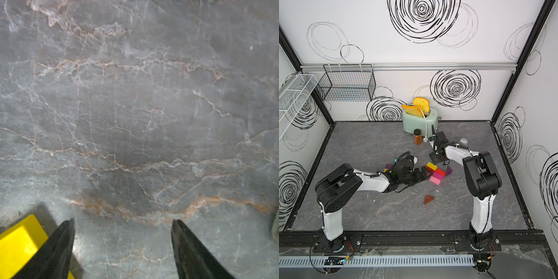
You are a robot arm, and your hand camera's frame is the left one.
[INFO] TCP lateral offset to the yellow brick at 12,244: Left 0.07 meters.
